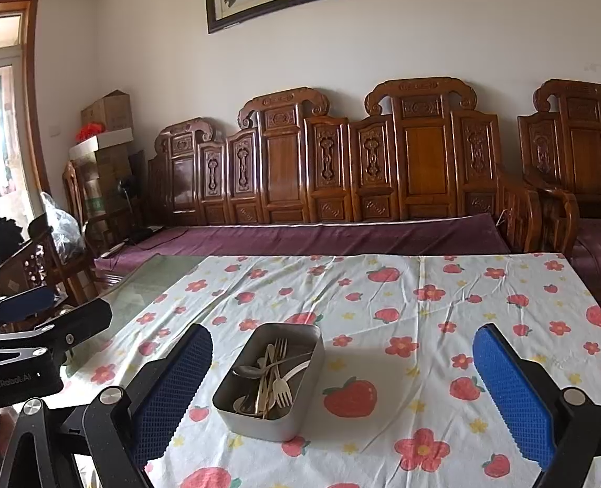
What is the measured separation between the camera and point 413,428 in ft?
1.19

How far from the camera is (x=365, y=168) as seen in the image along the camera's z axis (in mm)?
1464

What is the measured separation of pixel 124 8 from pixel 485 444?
3050 mm

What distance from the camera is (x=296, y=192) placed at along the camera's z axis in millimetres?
1624

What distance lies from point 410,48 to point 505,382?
1584mm

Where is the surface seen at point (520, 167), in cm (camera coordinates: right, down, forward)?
(101.6, -36.3, 122.6)

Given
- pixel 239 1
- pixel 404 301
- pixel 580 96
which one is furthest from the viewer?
pixel 239 1

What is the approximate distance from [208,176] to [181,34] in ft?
3.22

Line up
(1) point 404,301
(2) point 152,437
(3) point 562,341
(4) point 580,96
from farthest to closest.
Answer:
1. (4) point 580,96
2. (1) point 404,301
3. (3) point 562,341
4. (2) point 152,437

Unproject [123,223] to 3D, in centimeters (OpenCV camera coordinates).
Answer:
(-114.5, -12.6, 185.2)

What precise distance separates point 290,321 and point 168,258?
0.67 m

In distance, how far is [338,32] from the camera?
1356 mm

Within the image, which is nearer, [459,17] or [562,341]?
[562,341]

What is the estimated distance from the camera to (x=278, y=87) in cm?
158.1

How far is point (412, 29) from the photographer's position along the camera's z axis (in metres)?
1.22

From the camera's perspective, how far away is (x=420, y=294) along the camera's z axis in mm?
659

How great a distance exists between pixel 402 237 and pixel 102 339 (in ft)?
3.56

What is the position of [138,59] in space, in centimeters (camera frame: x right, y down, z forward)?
(-122.2, -130.8, 186.0)

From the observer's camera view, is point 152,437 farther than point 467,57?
No

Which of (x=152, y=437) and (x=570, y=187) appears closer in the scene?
(x=152, y=437)

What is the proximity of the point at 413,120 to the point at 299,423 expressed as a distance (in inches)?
52.68

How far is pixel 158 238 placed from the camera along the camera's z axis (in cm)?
180.8

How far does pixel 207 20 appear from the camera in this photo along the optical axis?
154.9cm
